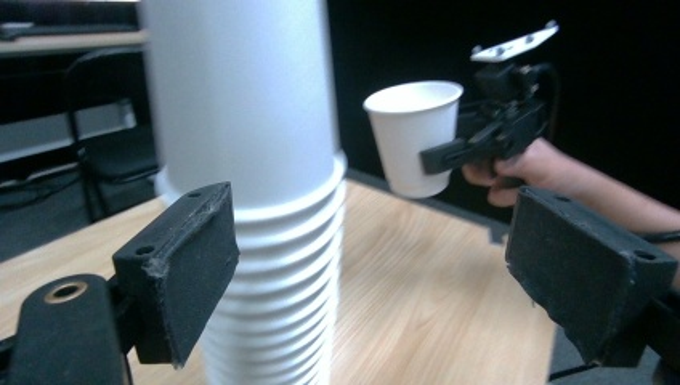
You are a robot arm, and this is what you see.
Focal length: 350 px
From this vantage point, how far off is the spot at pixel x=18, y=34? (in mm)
Around 1427 mm.
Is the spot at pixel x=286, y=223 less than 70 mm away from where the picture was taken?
No.
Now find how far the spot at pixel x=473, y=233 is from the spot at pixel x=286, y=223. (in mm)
Around 460 mm.
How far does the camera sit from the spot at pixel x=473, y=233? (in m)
Around 0.544 m.
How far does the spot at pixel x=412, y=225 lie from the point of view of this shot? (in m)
Around 0.557 m.
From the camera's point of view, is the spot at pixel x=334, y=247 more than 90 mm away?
Yes.
